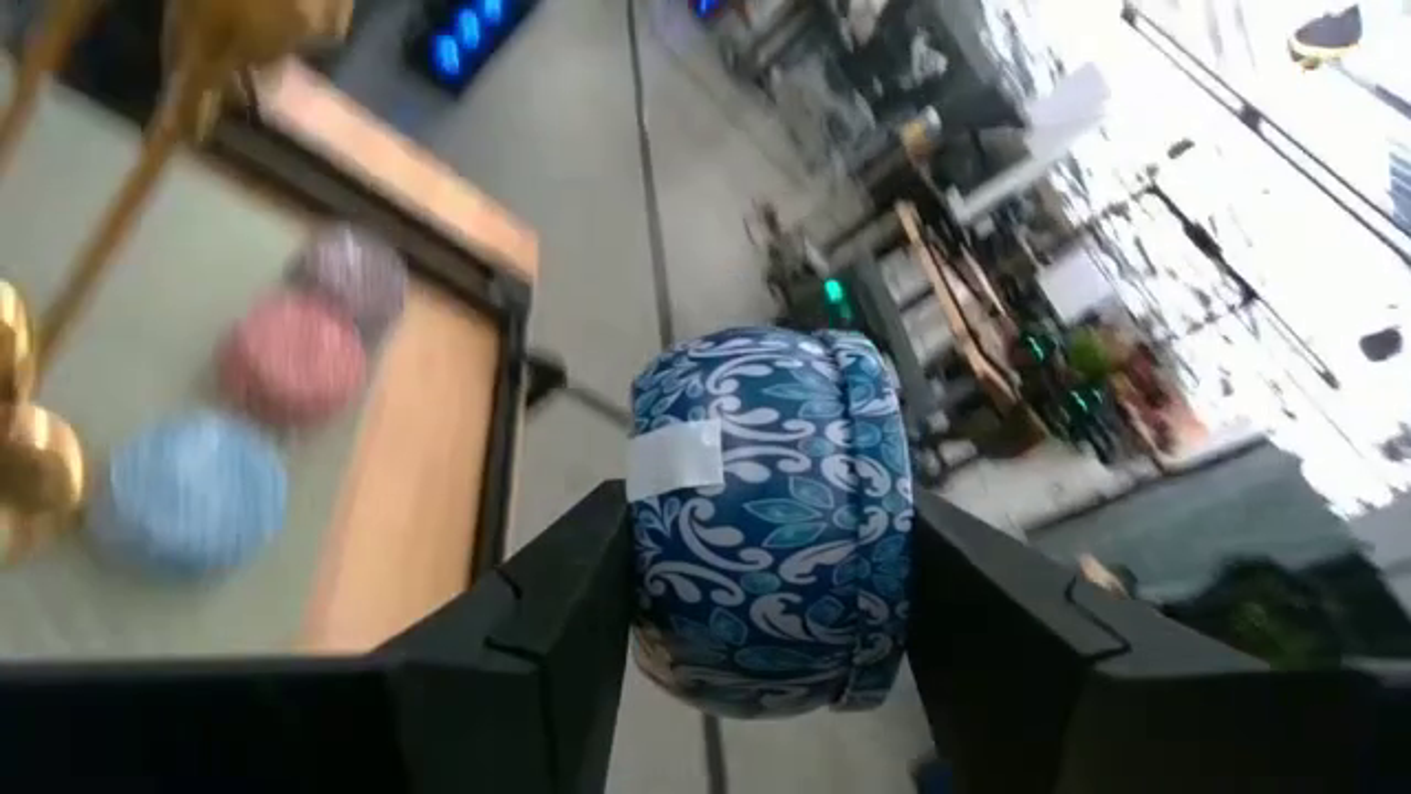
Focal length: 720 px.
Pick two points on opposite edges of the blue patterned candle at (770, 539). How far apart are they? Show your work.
Actual size ≈ 5.5 cm
Edges: (770, 327), (770, 717)
Size in the image = 717 − 327 = 390 px
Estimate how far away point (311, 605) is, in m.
0.327
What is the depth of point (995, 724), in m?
0.073
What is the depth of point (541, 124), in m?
2.950
